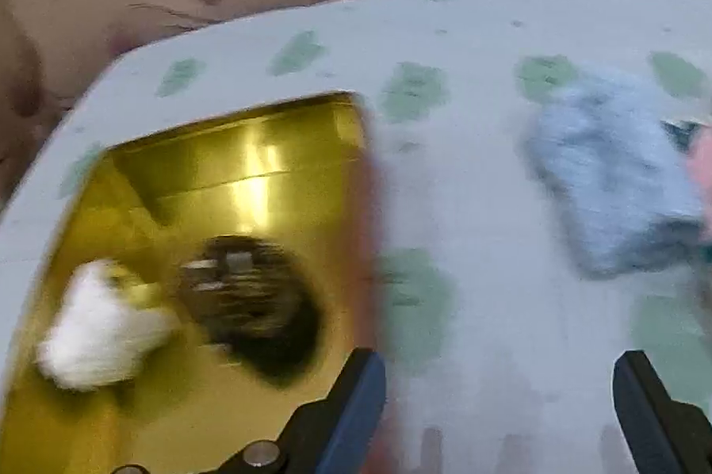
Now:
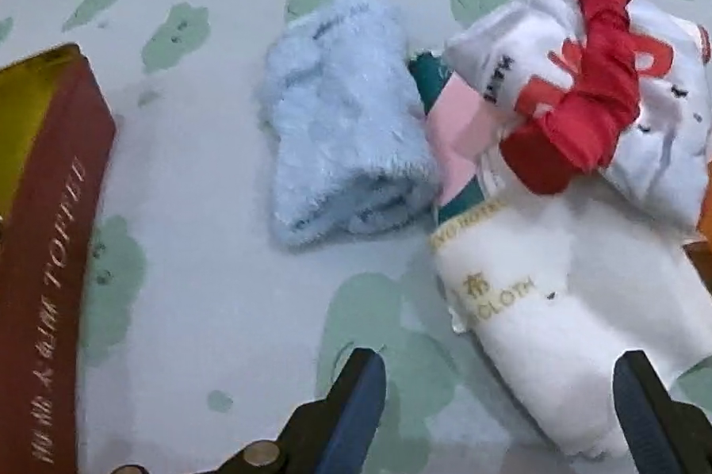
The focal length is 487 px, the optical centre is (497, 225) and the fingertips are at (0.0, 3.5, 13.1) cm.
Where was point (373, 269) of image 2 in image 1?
[654, 292]
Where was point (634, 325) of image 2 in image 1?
out of view
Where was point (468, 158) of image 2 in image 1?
out of view
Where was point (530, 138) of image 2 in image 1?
out of view
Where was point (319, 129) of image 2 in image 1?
[617, 184]
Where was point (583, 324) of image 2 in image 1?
out of view
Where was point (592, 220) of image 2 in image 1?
out of view
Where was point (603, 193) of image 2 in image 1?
out of view
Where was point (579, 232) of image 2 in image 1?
out of view
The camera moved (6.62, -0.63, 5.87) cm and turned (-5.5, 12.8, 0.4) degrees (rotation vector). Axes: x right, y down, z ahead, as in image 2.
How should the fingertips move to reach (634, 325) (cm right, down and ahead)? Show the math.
In image 1: out of view, so can't triangulate
Depth ≈ 13.7 cm
Right of the camera ≈ 4.0 cm
Down from the camera ≈ 2.9 cm
Offset = (right, down, depth) - fingertips = (4.0, 2.9, 13.7) - (0.0, 3.5, 13.1) = (4.0, -0.6, 0.6) cm
If I closed now, would that point be between the fingertips? maybe
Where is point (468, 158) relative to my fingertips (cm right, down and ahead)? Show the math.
In image 1: out of view, so can't triangulate
Depth ≈ 17.1 cm
Right of the camera = (x - centre x) · depth / focal length = (468 - 497) · 17.1 / 487 = -1.0 cm
Down from the camera = (y - centre y) · depth / focal length = (158 - 225) · 17.1 / 487 = -2.4 cm
Offset = (right, down, depth) - fingertips = (-1.0, -2.4, 17.1) - (0.0, 3.5, 13.1) = (-1.0, -5.9, 4.0) cm
If I closed now, would that point be between the fingertips? no
